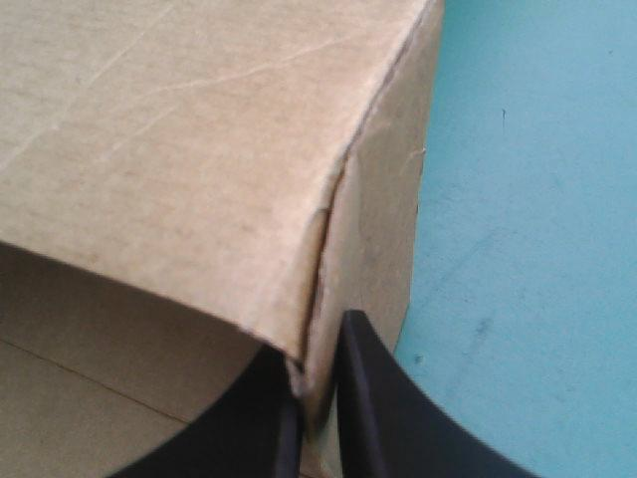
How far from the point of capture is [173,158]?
94 mm

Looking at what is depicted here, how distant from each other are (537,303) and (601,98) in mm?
147

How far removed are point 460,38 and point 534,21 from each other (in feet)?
0.18

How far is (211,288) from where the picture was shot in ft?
0.25

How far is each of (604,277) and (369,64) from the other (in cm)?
21.9

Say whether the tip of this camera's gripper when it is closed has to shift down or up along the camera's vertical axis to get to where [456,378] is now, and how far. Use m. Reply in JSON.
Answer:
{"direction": "down", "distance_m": 0.049}

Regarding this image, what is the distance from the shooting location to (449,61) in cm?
34.4

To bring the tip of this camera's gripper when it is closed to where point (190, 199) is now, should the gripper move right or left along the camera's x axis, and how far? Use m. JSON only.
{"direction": "left", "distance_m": 0.024}

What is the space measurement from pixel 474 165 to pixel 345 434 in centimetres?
23.7

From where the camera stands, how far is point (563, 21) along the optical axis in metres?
0.35

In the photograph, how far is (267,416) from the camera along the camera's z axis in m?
0.07

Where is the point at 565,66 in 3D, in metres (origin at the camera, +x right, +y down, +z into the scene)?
(0.165, -0.099, 0.330)

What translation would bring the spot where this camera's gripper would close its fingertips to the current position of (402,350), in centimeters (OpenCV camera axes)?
(4.3, 3.7, 13.3)

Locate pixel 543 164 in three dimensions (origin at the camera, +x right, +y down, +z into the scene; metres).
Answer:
(0.135, -0.031, 0.296)

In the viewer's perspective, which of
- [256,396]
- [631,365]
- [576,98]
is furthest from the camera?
[576,98]

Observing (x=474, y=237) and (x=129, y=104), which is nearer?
(x=129, y=104)

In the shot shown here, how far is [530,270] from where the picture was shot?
0.876 feet

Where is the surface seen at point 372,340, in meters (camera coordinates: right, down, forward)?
(0.011, 0.026, 0.102)

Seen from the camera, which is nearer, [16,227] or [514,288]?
[16,227]

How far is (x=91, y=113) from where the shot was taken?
0.10m

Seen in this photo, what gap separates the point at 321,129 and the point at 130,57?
50 millimetres

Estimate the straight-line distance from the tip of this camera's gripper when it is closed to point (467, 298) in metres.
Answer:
0.16

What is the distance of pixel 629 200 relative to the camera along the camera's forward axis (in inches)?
10.98

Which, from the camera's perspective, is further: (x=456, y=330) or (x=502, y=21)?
(x=502, y=21)

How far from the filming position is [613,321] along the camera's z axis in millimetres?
249

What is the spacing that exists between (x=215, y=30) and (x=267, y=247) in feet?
0.20

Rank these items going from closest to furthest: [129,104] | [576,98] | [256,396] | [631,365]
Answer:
[256,396] → [129,104] → [631,365] → [576,98]
